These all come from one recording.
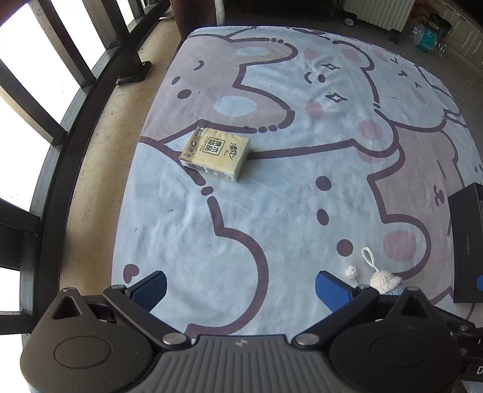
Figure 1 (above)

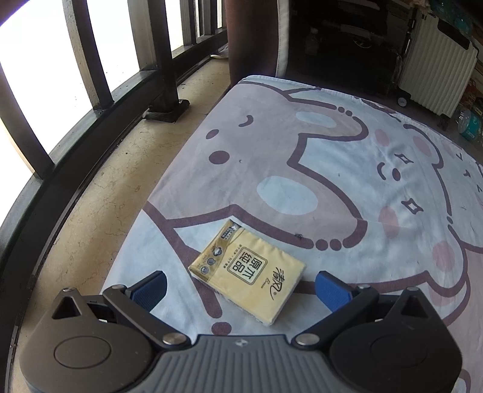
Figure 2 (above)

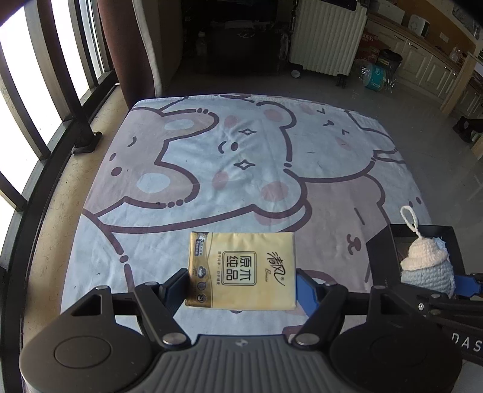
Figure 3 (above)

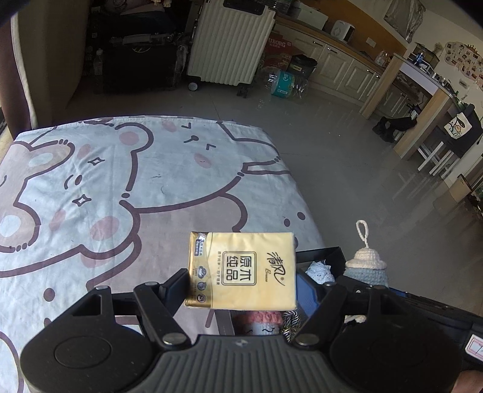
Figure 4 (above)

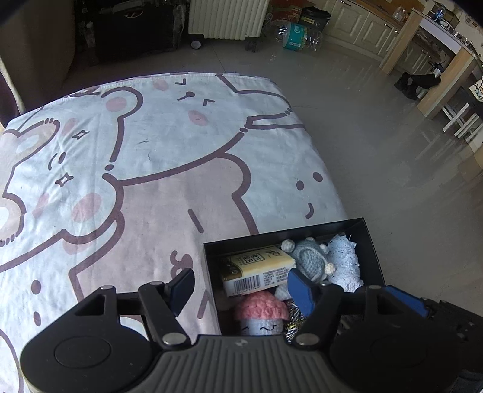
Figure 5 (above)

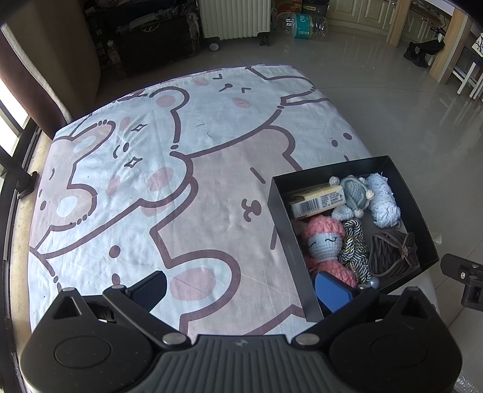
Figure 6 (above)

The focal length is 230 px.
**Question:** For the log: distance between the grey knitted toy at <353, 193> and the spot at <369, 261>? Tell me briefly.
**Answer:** ~9.4 cm

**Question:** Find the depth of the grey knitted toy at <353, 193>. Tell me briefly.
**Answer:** The grey knitted toy at <353, 193> sits about 27.7 cm away.

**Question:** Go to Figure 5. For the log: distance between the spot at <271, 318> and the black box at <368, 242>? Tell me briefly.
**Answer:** The distance is about 15.2 cm.

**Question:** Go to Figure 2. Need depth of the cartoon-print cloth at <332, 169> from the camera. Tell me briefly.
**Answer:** 25.3 cm, roughly.

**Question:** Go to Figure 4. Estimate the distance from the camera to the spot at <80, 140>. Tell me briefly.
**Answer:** The depth is 38.7 cm.

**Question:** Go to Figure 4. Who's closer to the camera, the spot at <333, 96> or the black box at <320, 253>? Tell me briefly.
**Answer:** Should be the black box at <320, 253>.

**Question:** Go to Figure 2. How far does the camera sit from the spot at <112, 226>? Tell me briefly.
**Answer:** It's 27.7 cm away.

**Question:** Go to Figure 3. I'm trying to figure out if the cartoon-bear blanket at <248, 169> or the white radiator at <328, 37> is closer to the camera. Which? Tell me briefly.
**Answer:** the cartoon-bear blanket

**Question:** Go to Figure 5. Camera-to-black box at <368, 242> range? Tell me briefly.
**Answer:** Close to 24.8 cm.

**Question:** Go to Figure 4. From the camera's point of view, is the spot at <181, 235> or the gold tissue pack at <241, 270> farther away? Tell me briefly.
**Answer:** Farther: the spot at <181, 235>

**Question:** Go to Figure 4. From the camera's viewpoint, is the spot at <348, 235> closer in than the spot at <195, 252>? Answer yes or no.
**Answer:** No

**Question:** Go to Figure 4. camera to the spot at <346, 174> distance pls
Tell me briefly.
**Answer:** The camera is 94.9 cm from the spot at <346, 174>.

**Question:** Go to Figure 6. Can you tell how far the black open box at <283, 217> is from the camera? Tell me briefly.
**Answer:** I'd say 26.2 cm.

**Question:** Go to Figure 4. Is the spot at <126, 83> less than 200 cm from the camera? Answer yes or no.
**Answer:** Yes

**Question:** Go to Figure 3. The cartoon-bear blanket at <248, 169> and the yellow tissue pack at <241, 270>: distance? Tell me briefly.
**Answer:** Just about 28.8 cm.

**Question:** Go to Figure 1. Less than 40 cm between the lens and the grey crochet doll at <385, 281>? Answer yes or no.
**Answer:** Yes

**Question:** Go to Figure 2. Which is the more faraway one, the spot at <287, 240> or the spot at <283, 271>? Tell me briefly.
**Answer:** The spot at <287, 240> is the farther one.

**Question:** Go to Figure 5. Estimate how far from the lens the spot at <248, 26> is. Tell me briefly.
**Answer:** It's about 76.6 cm away.

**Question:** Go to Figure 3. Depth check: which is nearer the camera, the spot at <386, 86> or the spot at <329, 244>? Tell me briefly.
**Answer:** The spot at <329, 244>, it seems.

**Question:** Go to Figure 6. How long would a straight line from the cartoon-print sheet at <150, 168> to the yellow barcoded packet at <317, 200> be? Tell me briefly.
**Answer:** 27.9 cm or so.

